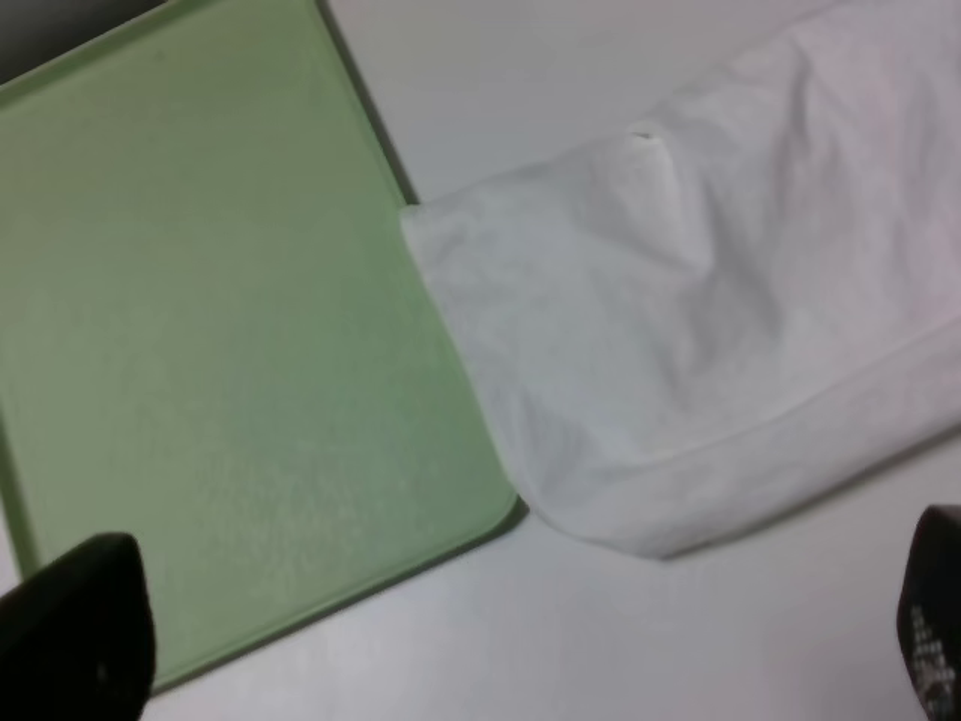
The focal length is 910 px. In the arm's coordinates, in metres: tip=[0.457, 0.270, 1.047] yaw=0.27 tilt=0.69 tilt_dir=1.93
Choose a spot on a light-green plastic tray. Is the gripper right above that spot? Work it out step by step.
Light-green plastic tray: pixel (234, 389)
Where the gripper would land: (545, 617)
Offset right in the image ≈ -0.161 m
Offset up in the image ≈ 0.117 m
Image right, in the arm's axes = (cos(yaw), sin(yaw)) = (cos(0.27), sin(0.27)) = (0.964, 0.267)
Image up, in the arm's axes = (-sin(yaw), cos(yaw)) = (-0.267, 0.964)
Move = offset right · image right + offset up · image up = -0.161 · (0.964, 0.267) + 0.117 · (-0.267, 0.964) = (-0.186, 0.070) m
Goal = tip + move = (0.457, 0.270) + (-0.186, 0.070) = (0.271, 0.340) m
Length of the move = √((-0.186)² + 0.070²) = 0.199 m
Lined up (within 0.02 m)? 0.199 ≥ 0.02, so no
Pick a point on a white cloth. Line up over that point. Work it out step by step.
White cloth: pixel (698, 308)
Where the gripper would land: (545, 617)
Offset right in the image ≈ 0.080 m
Offset up in the image ≈ 0.147 m
Image right, in the arm's axes = (cos(yaw), sin(yaw)) = (cos(0.27), sin(0.27)) = (0.964, 0.267)
Image up, in the arm's axes = (-sin(yaw), cos(yaw)) = (-0.267, 0.964)
Move = offset right · image right + offset up · image up = 0.080 · (0.964, 0.267) + 0.147 · (-0.267, 0.964) = (0.038, 0.163) m
Goal = tip + move = (0.457, 0.270) + (0.038, 0.163) = (0.495, 0.433) m
Length of the move = √(0.038² + 0.163²) = 0.167 m
Lined up to begin with (within 0.02 m)? 0.167 ≥ 0.02, so no
